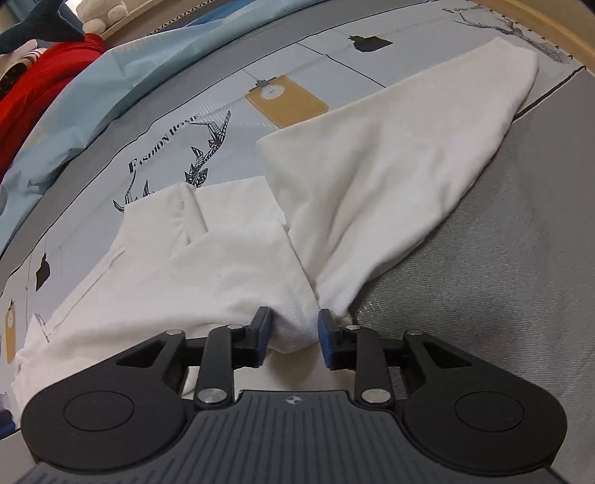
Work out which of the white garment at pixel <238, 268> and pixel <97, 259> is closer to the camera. the white garment at pixel <238, 268>
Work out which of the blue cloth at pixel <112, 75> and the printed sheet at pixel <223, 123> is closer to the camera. the printed sheet
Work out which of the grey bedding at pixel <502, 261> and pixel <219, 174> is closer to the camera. the grey bedding at pixel <502, 261>
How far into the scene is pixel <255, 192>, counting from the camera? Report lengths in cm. 21.4 centimetres
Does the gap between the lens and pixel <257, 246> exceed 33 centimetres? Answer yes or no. no
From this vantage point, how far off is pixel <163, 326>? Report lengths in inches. 6.8 inches
